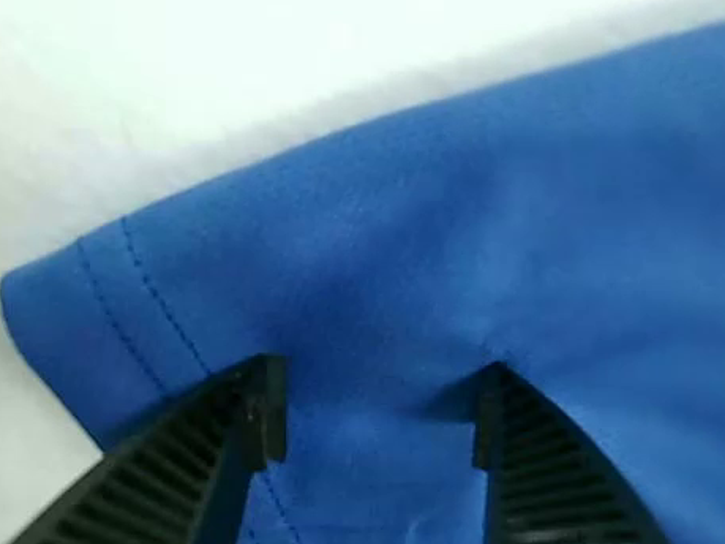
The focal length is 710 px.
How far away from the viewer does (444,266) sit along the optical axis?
0.399 feet

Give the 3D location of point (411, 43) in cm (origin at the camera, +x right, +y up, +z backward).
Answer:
(0.9, 4.0, -12.7)

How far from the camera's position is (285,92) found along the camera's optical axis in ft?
0.42

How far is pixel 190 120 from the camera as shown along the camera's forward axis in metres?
0.13

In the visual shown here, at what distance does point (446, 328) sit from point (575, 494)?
0.124 feet

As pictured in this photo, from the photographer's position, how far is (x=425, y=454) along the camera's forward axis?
0.450 ft

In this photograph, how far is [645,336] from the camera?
0.429 ft

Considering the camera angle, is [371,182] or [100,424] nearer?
[371,182]

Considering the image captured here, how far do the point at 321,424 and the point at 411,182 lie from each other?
4.9 cm

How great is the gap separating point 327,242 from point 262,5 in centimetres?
4.2

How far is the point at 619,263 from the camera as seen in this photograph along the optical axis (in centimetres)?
12.6

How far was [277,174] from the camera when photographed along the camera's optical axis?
119 millimetres

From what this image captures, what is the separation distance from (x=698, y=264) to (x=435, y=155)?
0.05 metres

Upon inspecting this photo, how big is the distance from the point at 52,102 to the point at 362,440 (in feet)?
0.27

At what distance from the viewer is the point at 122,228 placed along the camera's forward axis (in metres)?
0.13

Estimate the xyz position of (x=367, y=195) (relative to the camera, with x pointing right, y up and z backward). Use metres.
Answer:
(0.001, 0.013, -0.117)

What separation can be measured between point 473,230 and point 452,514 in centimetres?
5.9

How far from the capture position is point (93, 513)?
0.09 metres

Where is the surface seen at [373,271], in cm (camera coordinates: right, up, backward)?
(0.2, 0.0, -12.1)
